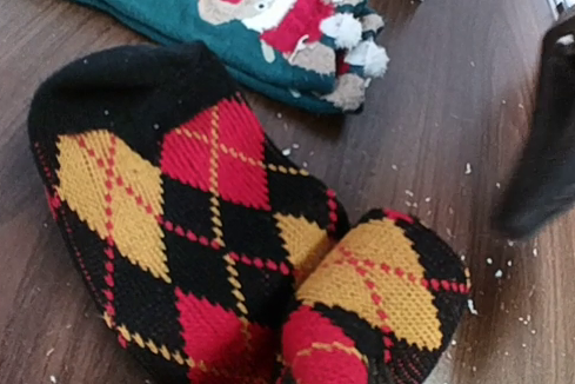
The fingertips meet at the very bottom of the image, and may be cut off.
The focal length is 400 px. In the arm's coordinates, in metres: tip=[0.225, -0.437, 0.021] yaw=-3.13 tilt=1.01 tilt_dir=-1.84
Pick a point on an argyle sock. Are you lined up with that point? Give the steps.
Argyle sock: at (192, 225)
Where the gripper would land if it went straight down: (335, 380)
Error right in the image ≈ -0.041 m
Error up in the image ≈ 0.039 m
Image right, in the arm's axes = (cos(yaw), sin(yaw)) = (cos(-3.13), sin(-3.13)) = (-1.000, -0.012)
Image up, in the arm's axes = (-sin(yaw), cos(yaw)) = (0.012, -1.000)
Move = error right · image right + error up · image up = -0.041 · (-1.000, -0.012) + 0.039 · (0.012, -1.000) = (0.041, -0.039) m
New position = tip + move = (0.225, -0.437) + (0.041, -0.039) = (0.266, -0.476) m
Length of the move = √(0.041² + (-0.039)²) = 0.057 m
Lined up (within 0.02 m)? 0.057 ≥ 0.02, so no
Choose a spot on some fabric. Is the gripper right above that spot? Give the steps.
Fabric: at (293, 32)
Where the gripper would land if it went straight down: (335, 380)
Error right in the image ≈ -0.015 m
Error up in the image ≈ 0.136 m
Image right, in the arm's axes = (cos(yaw), sin(yaw)) = (cos(-3.13), sin(-3.13)) = (-1.000, -0.012)
Image up, in the arm's axes = (-sin(yaw), cos(yaw)) = (0.012, -1.000)
Move = error right · image right + error up · image up = -0.015 · (-1.000, -0.012) + 0.136 · (0.012, -1.000) = (0.017, -0.136) m
New position = tip + move = (0.225, -0.437) + (0.017, -0.136) = (0.242, -0.573) m
Length of the move = √(0.017² + (-0.136)²) = 0.137 m
Lined up (within 0.02 m)? 0.137 ≥ 0.02, so no
